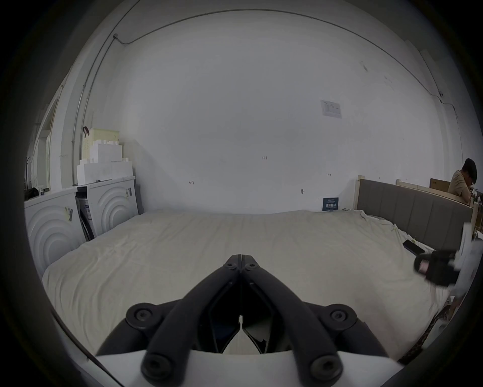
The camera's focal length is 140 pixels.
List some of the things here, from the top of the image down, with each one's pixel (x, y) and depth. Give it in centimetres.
1. white foam block: [121, 169]; 99.2 cm
2. dark blue box: [331, 203]; 118.8 cm

